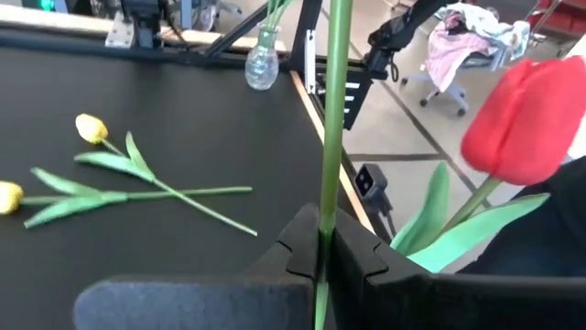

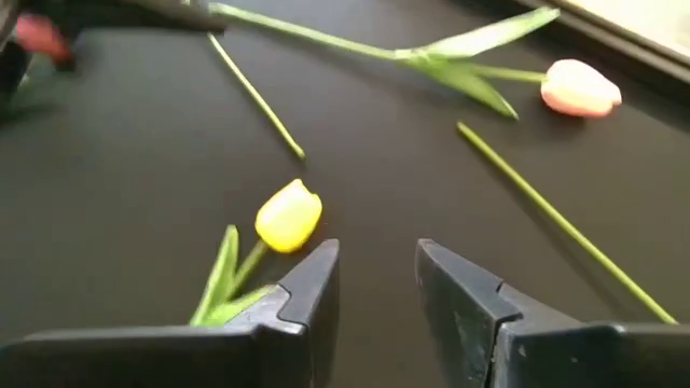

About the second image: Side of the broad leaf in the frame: right.
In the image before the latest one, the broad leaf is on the left.
